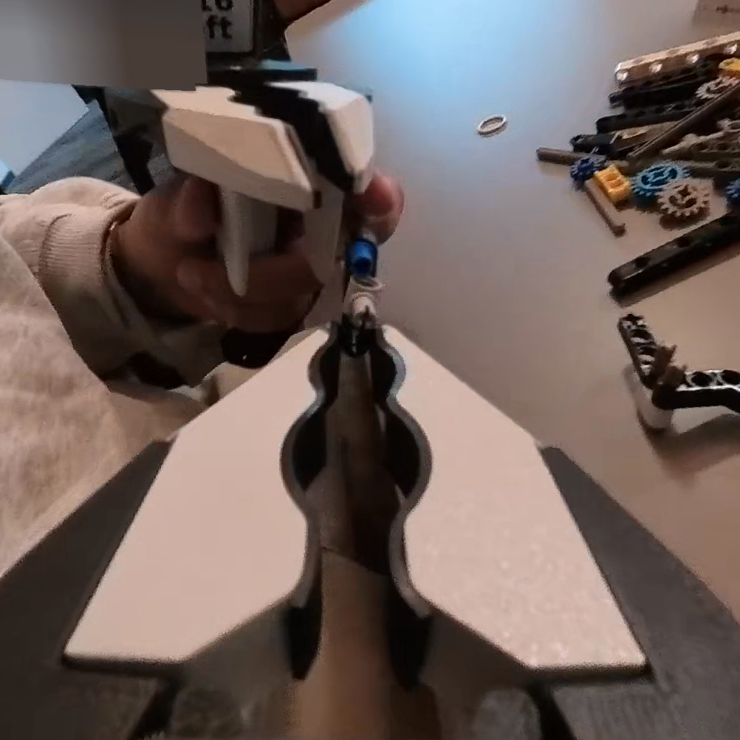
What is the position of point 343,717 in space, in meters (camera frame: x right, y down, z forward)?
(-0.007, 0.096, 0.162)

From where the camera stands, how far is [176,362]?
297 mm

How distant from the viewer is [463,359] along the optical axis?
23.0cm

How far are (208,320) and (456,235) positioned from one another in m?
0.123

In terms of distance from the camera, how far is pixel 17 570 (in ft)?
0.237

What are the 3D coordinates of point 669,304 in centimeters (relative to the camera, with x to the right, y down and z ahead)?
(10.4, -2.2, 20.8)

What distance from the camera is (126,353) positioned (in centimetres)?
30.0

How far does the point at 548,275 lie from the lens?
9.59 inches

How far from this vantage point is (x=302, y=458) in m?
0.097

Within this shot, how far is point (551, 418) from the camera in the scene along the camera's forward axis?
0.197 m

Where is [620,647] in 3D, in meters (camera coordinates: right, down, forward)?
(0.028, 0.031, 0.065)

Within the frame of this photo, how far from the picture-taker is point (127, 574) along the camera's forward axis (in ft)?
0.237

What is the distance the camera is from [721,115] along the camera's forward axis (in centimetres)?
25.7
